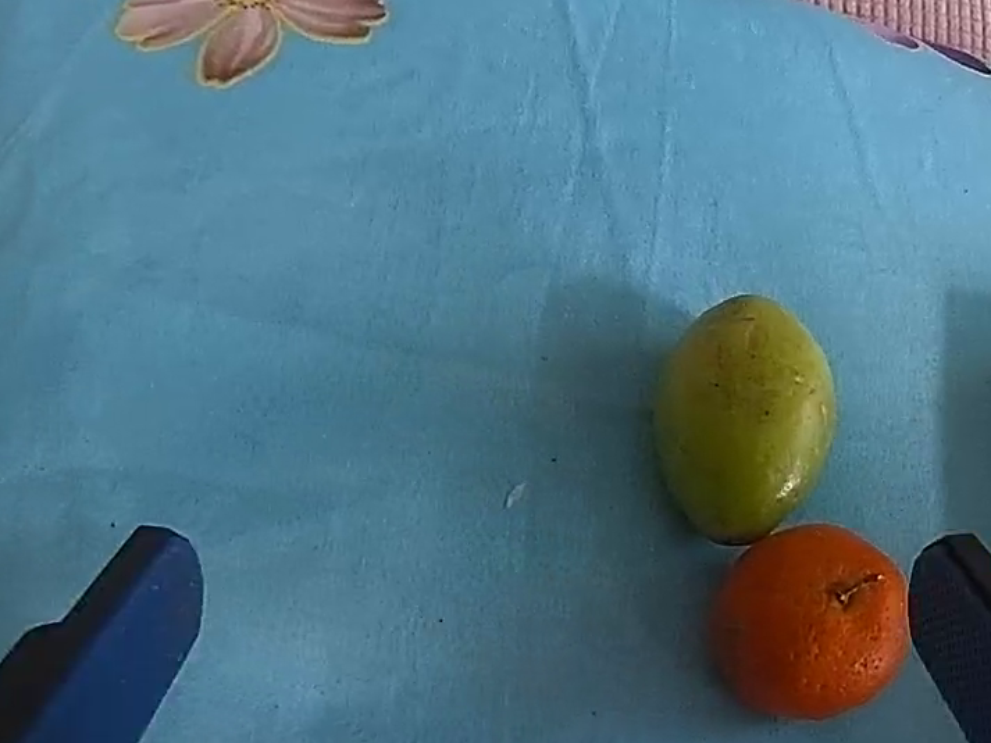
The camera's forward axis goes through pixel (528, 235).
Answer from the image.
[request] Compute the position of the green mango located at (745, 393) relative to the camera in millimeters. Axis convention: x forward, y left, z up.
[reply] (162, -38, -21)
